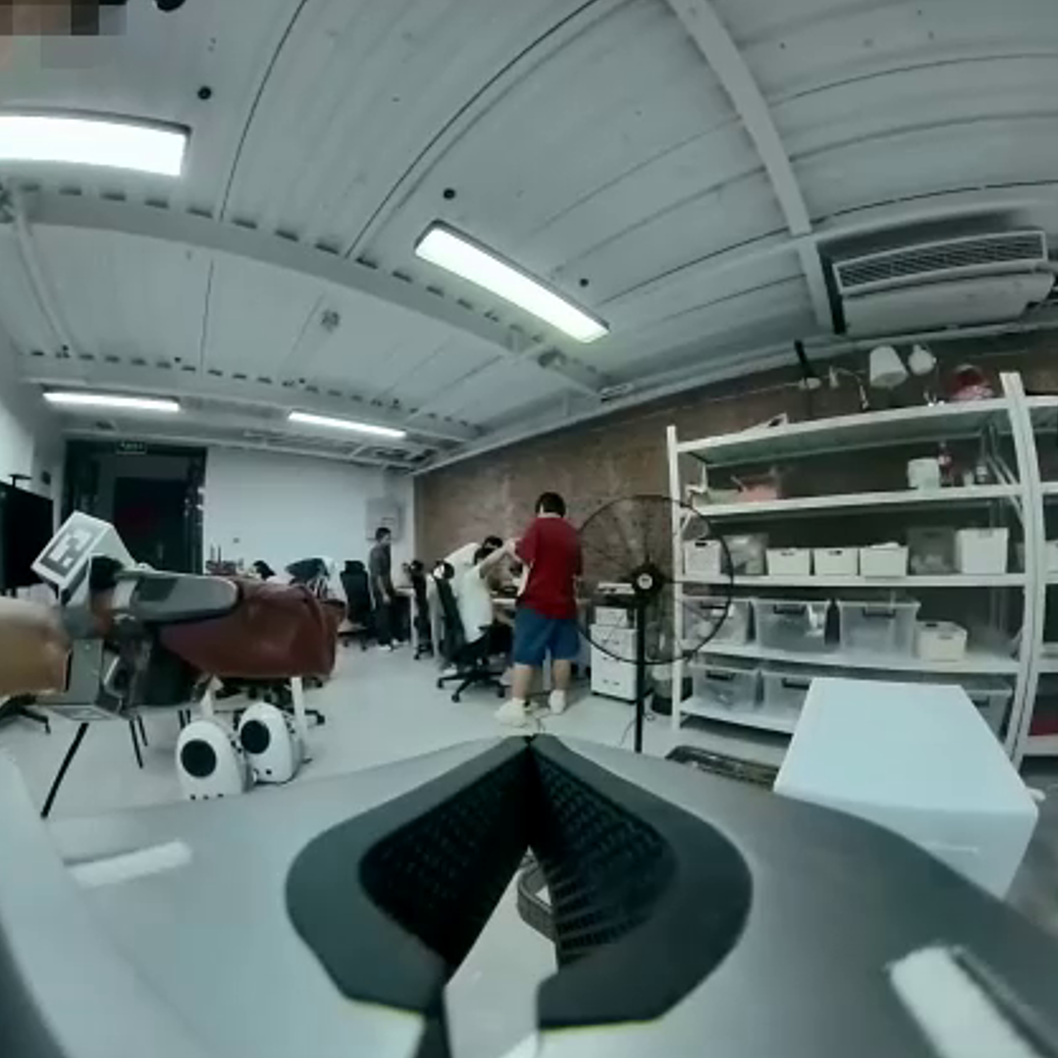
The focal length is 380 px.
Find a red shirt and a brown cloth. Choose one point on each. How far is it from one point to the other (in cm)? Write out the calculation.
Red shirt: at (549, 546), depth ≈ 251.3 cm
Brown cloth: at (277, 633), depth ≈ 24.6 cm
Gap across the image ≈ 27.2 cm
Depth gap = 251.3 - 24.6 = 226.7 cm
Distance = √(gap across the image² + depth gap²) = √(27.2² + 226.7²) = 228.3 cm
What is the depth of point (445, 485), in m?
5.406
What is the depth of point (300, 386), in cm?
326.2
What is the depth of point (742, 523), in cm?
259.8
